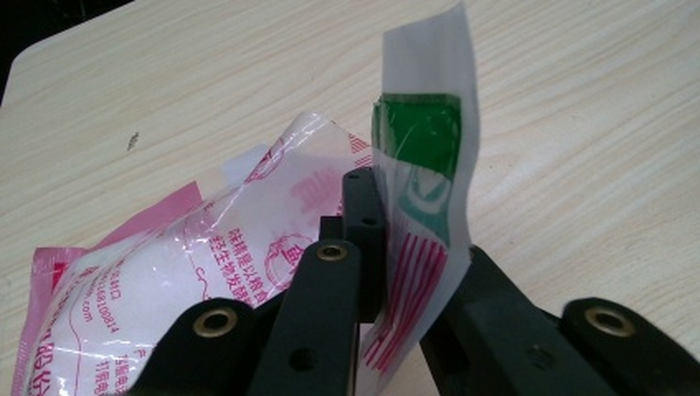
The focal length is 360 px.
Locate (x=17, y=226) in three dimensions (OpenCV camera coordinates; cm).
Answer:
(-20.3, 1.7, 21.7)

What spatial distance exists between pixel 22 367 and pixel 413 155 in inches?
8.07

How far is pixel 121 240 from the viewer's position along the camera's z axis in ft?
0.63

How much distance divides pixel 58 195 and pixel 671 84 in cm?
35.3

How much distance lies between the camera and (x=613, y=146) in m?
0.17

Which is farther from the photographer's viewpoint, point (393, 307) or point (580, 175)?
point (580, 175)

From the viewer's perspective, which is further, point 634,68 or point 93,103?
point 93,103

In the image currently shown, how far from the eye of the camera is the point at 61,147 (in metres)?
0.25

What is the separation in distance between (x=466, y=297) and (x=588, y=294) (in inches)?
4.01

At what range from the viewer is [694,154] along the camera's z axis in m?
0.16

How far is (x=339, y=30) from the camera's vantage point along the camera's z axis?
0.26m

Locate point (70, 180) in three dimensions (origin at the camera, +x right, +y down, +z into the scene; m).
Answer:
(-0.181, -0.011, 0.230)

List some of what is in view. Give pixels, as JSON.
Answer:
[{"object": "pink-printed sachet", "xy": [156, 273]}]

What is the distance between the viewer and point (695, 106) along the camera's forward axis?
0.554 feet

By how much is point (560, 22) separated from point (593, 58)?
0.04 m

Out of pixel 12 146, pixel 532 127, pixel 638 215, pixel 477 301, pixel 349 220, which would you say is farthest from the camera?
pixel 12 146

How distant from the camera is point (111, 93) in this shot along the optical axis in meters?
0.28

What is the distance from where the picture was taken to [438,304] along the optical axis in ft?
0.22
